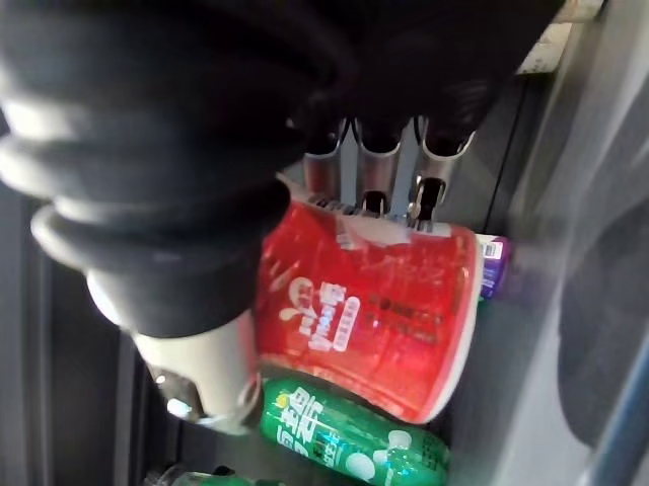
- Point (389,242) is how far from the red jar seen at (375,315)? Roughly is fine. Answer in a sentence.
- It's about 2 cm.
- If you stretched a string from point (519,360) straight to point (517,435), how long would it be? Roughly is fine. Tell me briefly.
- Estimated: 3 cm.
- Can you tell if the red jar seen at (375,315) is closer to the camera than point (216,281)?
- nope
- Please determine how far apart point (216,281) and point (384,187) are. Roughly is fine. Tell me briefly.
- Close to 11 cm.
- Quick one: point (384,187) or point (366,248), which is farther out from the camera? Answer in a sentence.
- Point (384,187) sits farther back.
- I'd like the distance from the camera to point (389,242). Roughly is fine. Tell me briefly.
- 10 cm, roughly.
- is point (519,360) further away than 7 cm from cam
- yep
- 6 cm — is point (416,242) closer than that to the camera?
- nope
